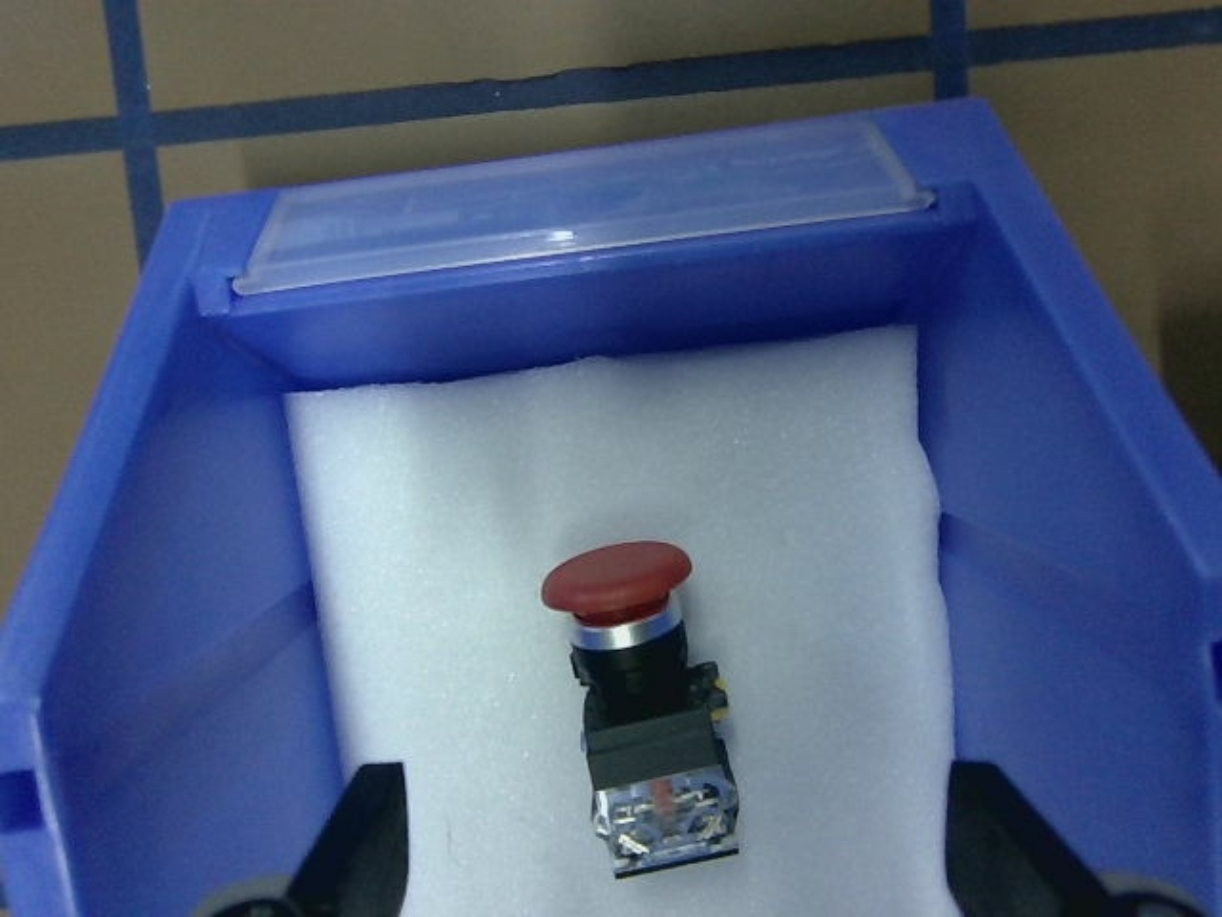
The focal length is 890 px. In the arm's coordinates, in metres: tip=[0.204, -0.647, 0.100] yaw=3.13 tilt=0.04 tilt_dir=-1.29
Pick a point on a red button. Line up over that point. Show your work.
Red button: pixel (617, 583)
Going straight down, the gripper lands at: (671, 678)
Gap right in the picture ≈ -0.012 m
Gap up in the picture ≈ 0.026 m
Picture right, in the arm's axes = (cos(yaw), sin(yaw)) = (cos(3.13), sin(3.13)) = (-1.000, 0.012)
Picture up, in the arm's axes = (-sin(yaw), cos(yaw)) = (-0.012, -1.000)
Move = gap right * picture right + gap up * picture up = -0.012 * (-1.000, 0.012) + 0.026 * (-0.012, -1.000) = (0.012, -0.026) m
Goal = tip + move = (0.204, -0.647) + (0.012, -0.026) = (0.216, -0.673) m
Length of the move = sqrt(0.012^2 + (-0.026)^2) = 0.029 m
Already lined up (within 0.02 m)? 0.029 >= 0.02, so no
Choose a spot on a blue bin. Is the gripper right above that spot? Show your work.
Blue bin: pixel (172, 763)
Going straight down, the gripper lands at: (671, 678)
Gap right in the picture ≈ -0.099 m
Gap up in the picture ≈ 0.000 m
Picture right, in the arm's axes = (cos(yaw), sin(yaw)) = (cos(3.13), sin(3.13)) = (-1.000, 0.012)
Picture up, in the arm's axes = (-sin(yaw), cos(yaw)) = (-0.012, -1.000)
Move = gap right * picture right + gap up * picture up = -0.099 * (-1.000, 0.012) + 0.000 * (-0.012, -1.000) = (0.099, -0.001) m
Goal = tip + move = (0.204, -0.647) + (0.099, -0.001) = (0.303, -0.648) m
Length of the move = sqrt(0.099^2 + (-0.001)^2) = 0.099 m
Lined up (within 0.02 m)? 0.099 >= 0.02, so no
